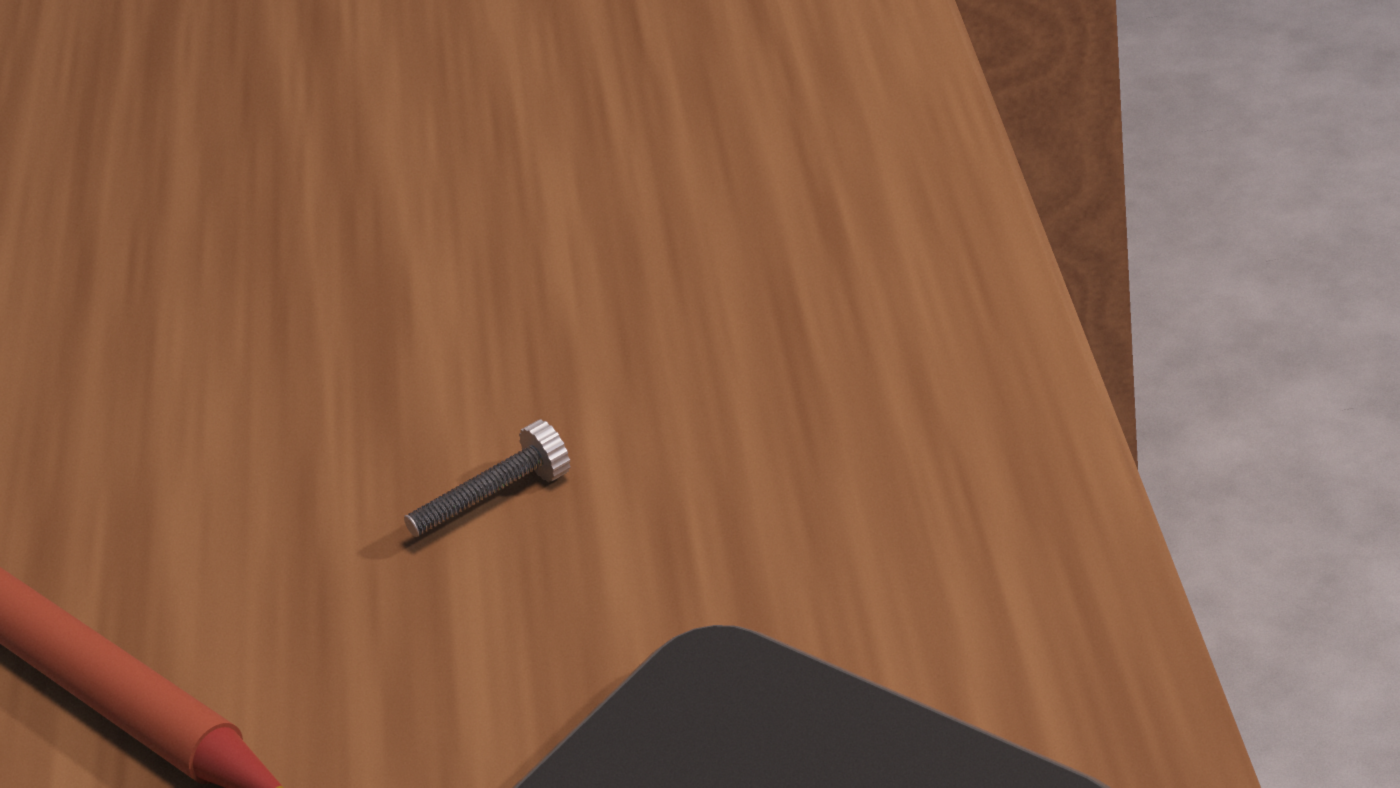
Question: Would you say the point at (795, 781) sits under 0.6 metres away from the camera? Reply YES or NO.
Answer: YES

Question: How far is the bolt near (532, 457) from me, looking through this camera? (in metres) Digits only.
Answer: 0.439

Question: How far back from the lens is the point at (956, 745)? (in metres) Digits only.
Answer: 0.374

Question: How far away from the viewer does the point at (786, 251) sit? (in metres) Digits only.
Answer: 0.485

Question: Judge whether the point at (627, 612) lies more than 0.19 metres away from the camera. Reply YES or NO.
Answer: YES

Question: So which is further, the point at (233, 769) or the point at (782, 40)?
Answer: point at (782, 40)

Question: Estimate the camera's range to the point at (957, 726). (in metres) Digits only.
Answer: 0.377

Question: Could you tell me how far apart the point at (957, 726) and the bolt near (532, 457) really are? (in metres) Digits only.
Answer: 0.094

